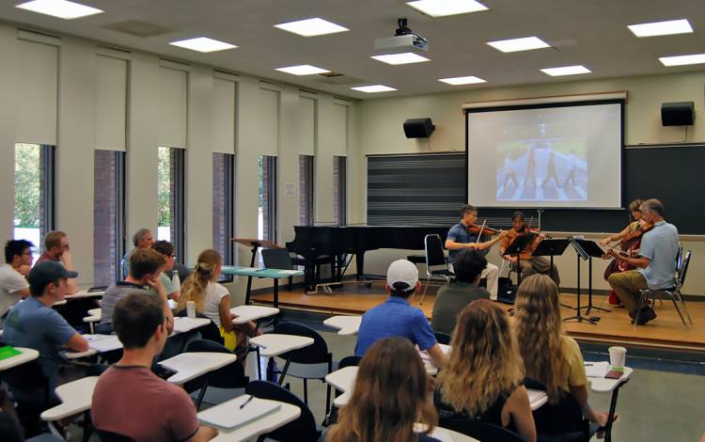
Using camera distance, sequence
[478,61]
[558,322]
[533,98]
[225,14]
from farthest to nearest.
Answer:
[533,98], [478,61], [225,14], [558,322]

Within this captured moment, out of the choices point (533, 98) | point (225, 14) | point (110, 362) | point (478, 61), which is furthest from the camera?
point (533, 98)

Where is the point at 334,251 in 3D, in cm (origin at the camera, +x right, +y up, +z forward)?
(-27, -45, 963)

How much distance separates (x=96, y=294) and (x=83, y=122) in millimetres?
2515

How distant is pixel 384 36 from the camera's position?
727cm

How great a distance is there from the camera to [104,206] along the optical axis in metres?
7.96

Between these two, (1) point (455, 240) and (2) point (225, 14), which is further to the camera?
(1) point (455, 240)

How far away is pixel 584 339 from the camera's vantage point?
22.5 feet

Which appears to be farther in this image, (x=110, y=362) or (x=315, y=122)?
(x=315, y=122)

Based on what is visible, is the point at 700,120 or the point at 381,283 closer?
the point at 700,120

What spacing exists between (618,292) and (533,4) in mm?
3412

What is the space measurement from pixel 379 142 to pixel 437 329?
7.93m

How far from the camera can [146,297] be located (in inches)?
95.9

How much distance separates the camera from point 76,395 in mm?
2867

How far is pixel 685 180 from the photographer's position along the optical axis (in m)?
9.37

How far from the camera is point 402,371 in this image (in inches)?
74.9

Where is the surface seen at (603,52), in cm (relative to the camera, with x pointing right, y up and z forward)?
(310, 208, 807)

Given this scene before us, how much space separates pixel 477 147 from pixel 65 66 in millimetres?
6394

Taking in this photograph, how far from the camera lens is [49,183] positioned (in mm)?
7422

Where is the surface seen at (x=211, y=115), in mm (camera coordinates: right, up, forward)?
(-1972, 1474, 9117)

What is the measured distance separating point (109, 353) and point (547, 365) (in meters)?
2.68

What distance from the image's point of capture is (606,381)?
10.3ft

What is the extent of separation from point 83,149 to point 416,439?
265 inches
